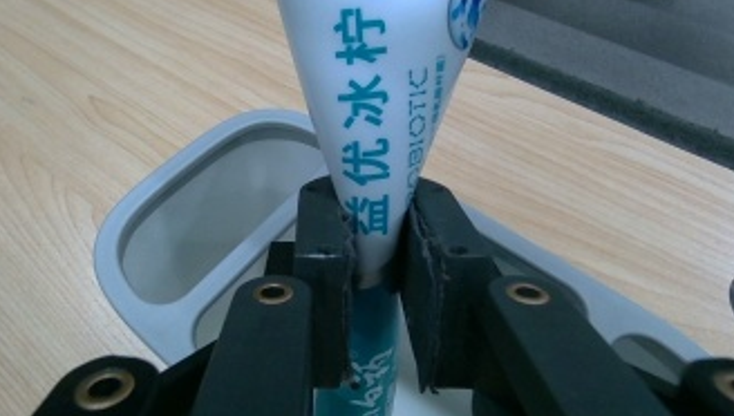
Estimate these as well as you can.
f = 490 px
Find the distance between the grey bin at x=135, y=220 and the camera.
12.6 centimetres
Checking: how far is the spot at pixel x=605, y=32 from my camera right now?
137.3 centimetres
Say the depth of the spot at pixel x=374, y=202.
8.9 centimetres
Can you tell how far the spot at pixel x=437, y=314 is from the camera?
8.0 centimetres
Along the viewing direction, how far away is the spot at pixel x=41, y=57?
31.1 centimetres
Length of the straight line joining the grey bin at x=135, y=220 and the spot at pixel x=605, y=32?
152.0 centimetres
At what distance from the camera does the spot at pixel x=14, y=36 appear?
32.0 centimetres
